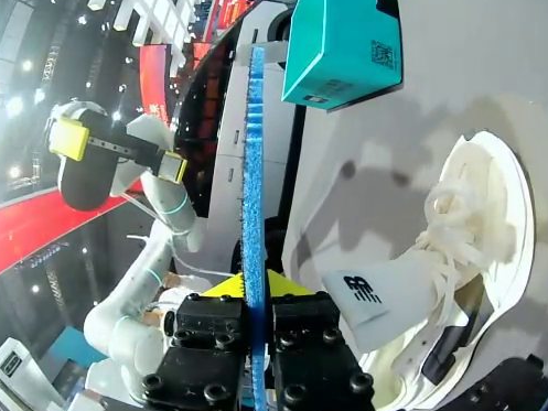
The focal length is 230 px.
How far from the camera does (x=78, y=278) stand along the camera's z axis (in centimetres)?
425.7

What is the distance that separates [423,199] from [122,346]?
59.1 centimetres

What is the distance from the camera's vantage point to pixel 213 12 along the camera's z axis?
15.838 ft

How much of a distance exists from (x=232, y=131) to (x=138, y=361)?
2.378 m

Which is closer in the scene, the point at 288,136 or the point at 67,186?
the point at 67,186

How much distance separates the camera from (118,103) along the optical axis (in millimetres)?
4828

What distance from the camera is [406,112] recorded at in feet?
0.955

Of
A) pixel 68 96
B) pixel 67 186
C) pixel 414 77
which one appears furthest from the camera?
pixel 68 96

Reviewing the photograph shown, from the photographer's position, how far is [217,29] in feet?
16.310

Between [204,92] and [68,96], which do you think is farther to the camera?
[68,96]

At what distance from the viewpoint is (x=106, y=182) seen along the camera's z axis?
20.9 cm

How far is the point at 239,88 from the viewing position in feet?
7.566

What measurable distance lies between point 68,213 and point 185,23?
5.965m

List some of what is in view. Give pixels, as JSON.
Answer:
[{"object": "shoe", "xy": [464, 253]}, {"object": "insole", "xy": [253, 211]}]

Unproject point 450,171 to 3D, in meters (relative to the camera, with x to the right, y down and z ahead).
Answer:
(0.152, -0.025, 0.157)

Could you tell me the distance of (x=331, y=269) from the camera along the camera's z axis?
51.7 cm

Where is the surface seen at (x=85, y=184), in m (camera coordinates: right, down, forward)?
(-0.201, -0.018, 0.191)

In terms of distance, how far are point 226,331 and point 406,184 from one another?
0.310 m
